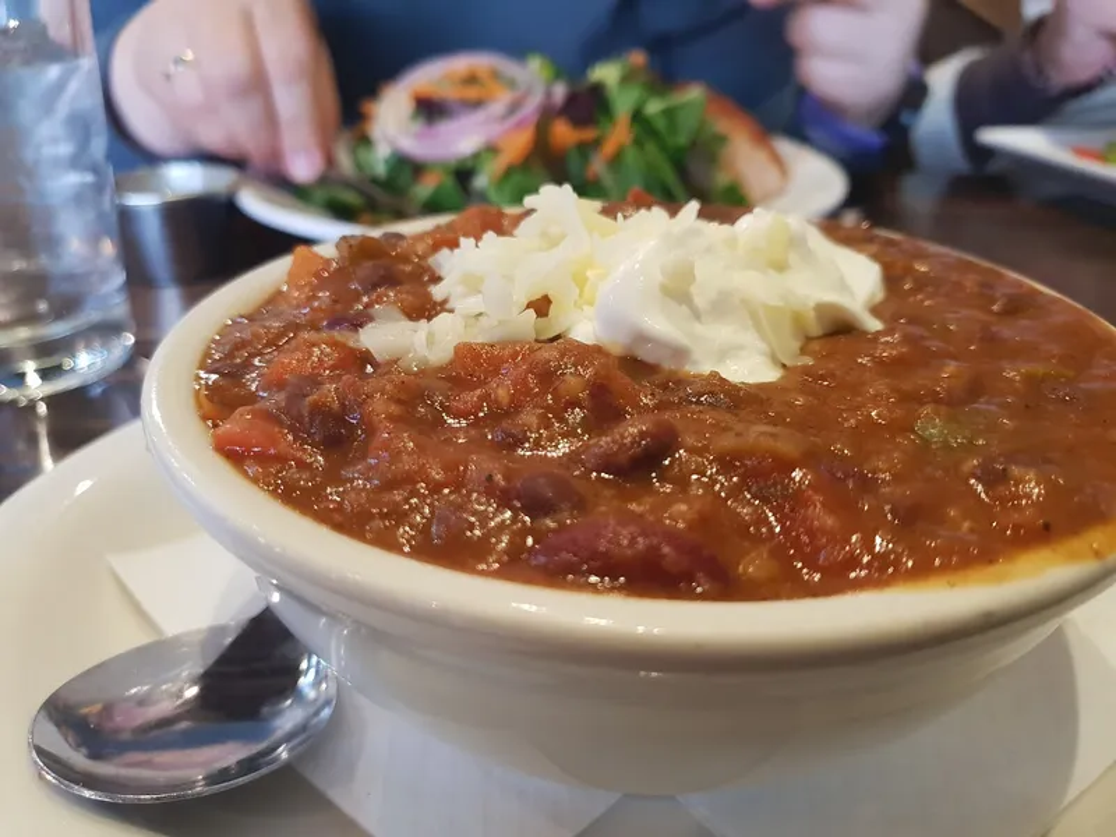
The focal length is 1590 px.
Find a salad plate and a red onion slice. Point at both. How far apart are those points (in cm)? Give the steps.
Salad plate: at (320, 225), depth ≈ 51.8 cm
Red onion slice: at (461, 126), depth ≈ 60.6 cm
Gap across the image ≈ 6.3 cm
Depth gap = 60.6 − 51.8 = 8.8 cm
Distance = √(gap across the image² + depth gap²) = √(6.3² + 8.8²) = 10.8 cm
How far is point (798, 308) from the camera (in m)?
0.351
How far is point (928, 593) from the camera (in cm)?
29.8
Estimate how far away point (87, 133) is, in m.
0.475
